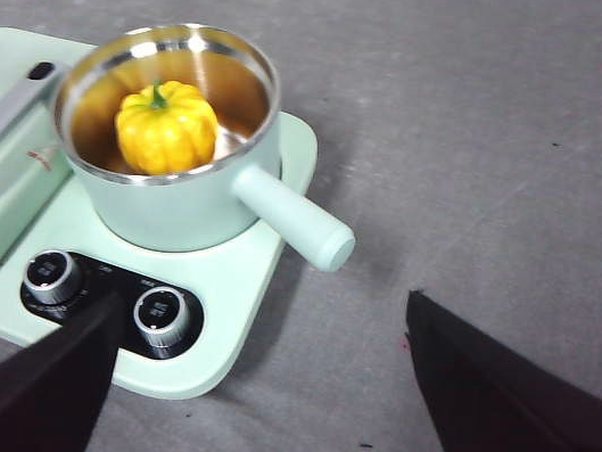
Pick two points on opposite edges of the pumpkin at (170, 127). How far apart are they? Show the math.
True span ≈ 7.8 cm
Endpoints: (116, 134), (218, 121)
Apparent span = √((218 - 116)² + (134 - 121)²) = 103 px
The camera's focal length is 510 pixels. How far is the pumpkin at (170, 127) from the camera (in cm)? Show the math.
Distance = focal length · true span / apparent span = 510 · 7.8 / 103 = 38.6 cm
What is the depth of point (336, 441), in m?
0.342
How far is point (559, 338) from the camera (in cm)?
37.7
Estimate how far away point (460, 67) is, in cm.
57.4
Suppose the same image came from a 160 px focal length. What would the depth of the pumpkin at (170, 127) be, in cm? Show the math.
Distance = focal length · true span / apparent span = 160 · 7.8 / 103 = 12.1 cm
